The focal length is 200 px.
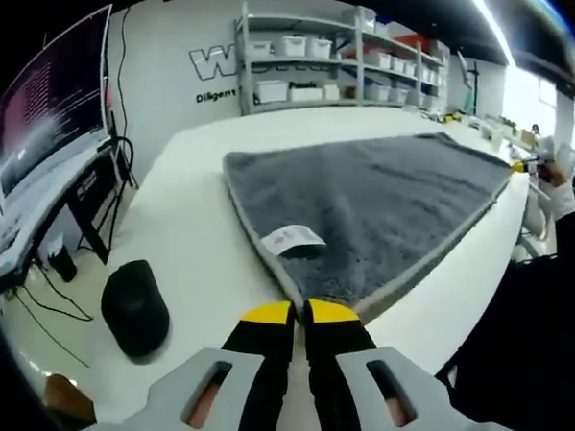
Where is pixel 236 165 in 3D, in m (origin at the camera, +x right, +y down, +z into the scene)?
(-0.080, -0.078, 0.306)

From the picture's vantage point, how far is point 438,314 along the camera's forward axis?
114mm

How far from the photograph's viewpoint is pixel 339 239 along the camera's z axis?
17.9 centimetres

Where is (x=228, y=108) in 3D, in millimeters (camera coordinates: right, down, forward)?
(-783, -1391, 2340)

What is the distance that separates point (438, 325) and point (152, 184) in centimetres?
50.0

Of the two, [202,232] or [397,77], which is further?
[397,77]

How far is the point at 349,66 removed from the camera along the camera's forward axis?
2555mm

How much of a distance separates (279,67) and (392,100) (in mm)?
1938

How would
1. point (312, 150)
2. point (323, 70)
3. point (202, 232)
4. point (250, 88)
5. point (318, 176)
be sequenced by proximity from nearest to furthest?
1. point (202, 232)
2. point (318, 176)
3. point (312, 150)
4. point (250, 88)
5. point (323, 70)

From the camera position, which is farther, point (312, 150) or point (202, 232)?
point (312, 150)

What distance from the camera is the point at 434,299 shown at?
125 mm

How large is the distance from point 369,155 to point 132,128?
273.1 cm

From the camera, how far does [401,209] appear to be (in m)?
0.21

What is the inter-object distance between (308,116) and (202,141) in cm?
47.1

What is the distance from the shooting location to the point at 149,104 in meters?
1.79

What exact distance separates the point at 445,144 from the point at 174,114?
8.901 feet

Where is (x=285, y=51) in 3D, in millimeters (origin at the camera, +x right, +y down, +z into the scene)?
(-41, -1757, 1664)

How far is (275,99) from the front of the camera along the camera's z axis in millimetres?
2208

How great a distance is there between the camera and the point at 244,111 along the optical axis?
7.736ft

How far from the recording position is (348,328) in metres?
0.08

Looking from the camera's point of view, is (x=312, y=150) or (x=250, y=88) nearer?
(x=312, y=150)

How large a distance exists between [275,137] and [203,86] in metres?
2.31

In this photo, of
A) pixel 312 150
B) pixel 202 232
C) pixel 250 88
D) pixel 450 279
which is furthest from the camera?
pixel 250 88
